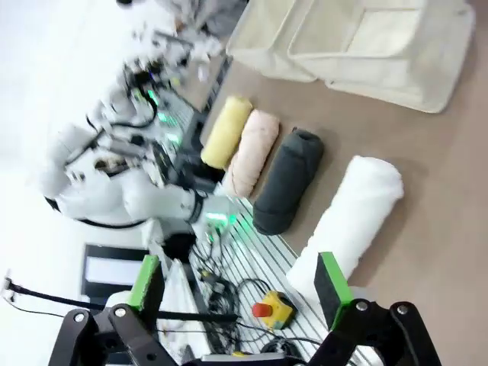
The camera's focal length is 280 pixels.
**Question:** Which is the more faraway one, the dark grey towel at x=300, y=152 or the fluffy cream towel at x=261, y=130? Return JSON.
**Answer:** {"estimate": "fluffy cream towel"}

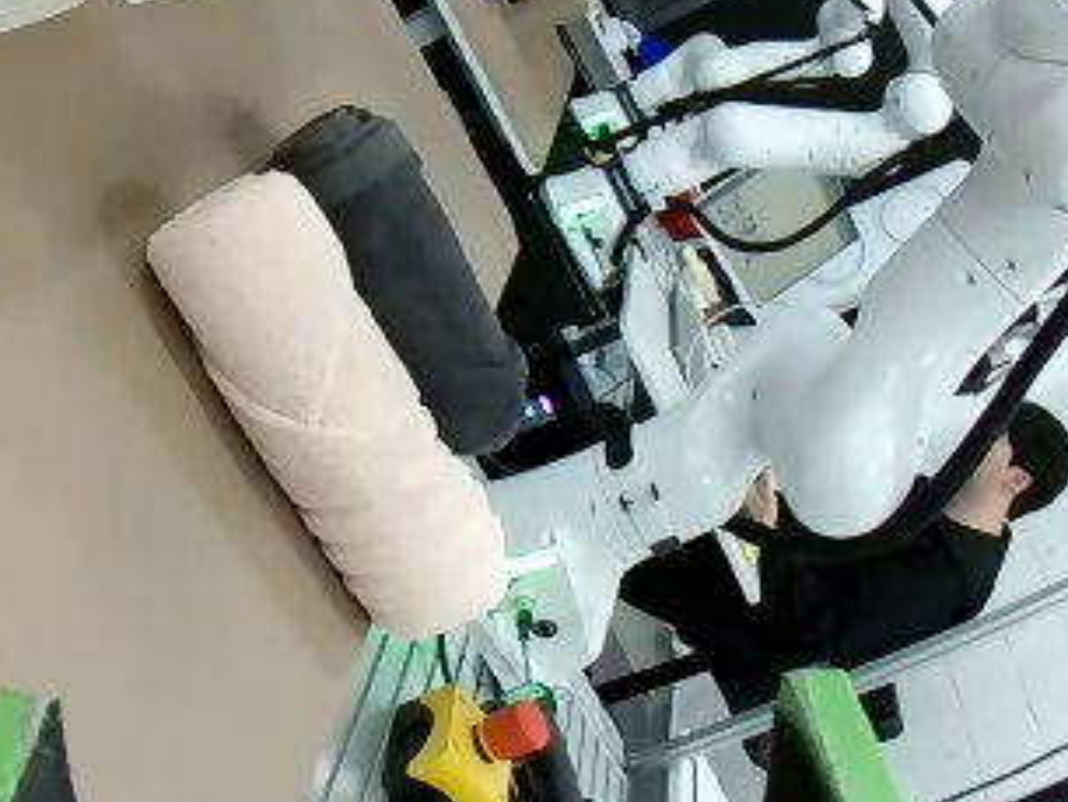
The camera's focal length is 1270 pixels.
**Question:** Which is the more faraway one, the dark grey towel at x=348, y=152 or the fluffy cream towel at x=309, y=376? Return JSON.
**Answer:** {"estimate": "dark grey towel"}

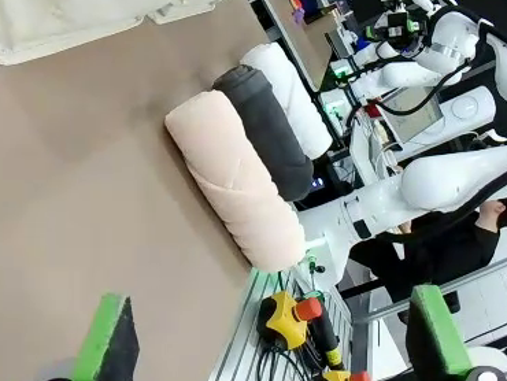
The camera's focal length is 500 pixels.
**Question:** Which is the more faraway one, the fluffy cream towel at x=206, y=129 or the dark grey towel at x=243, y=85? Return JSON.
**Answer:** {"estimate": "dark grey towel"}

